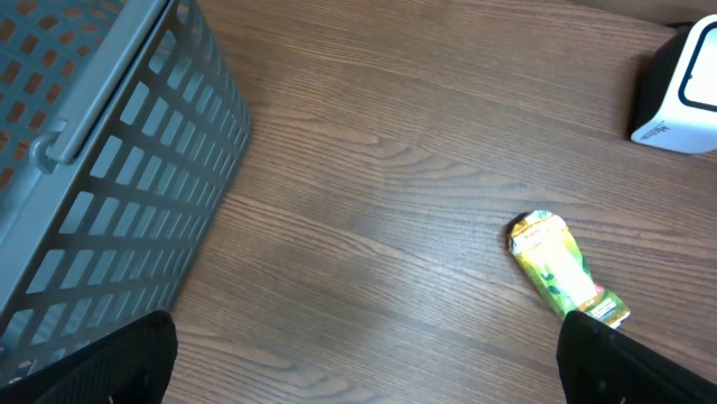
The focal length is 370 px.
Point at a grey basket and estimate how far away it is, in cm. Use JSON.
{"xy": [115, 113], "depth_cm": 19.8}
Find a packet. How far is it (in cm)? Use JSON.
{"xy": [543, 248], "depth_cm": 39.0}
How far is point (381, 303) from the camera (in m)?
0.422
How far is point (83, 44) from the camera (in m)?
0.422
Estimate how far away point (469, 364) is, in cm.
40.8
